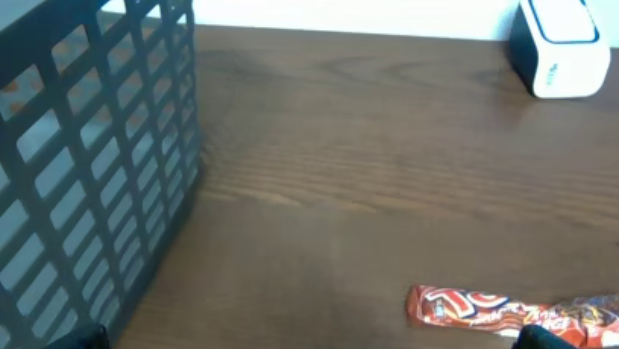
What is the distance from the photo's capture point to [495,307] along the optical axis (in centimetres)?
38.5

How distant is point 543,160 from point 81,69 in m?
0.453

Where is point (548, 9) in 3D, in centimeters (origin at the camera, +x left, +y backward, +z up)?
(-28.5, -58.5, 19.6)

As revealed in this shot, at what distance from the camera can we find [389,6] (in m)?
0.671

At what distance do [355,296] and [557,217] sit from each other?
21.2 cm

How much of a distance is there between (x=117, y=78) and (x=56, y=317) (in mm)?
133

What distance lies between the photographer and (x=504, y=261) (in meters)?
0.422

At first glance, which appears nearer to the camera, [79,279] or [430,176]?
[79,279]

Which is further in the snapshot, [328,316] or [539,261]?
[539,261]

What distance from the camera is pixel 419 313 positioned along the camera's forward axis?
384 millimetres

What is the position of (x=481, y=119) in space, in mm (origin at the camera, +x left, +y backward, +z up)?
(-196, -561, 63)

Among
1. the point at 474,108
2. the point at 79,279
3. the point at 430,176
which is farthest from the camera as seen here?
the point at 474,108

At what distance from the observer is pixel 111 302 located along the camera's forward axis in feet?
1.078

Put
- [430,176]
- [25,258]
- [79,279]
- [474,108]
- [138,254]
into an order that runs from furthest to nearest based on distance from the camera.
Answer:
[474,108], [430,176], [138,254], [79,279], [25,258]

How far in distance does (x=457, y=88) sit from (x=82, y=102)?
0.466m

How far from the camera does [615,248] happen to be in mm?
433

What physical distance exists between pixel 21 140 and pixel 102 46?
2.42 inches

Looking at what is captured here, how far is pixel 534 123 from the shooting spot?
0.557 metres

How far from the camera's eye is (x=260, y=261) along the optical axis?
0.419m

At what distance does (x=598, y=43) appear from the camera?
1.826 ft

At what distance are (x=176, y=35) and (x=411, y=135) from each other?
298 millimetres

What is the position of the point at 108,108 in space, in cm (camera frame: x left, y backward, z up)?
(10.9, -26.7, 3.6)

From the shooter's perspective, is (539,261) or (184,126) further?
(539,261)
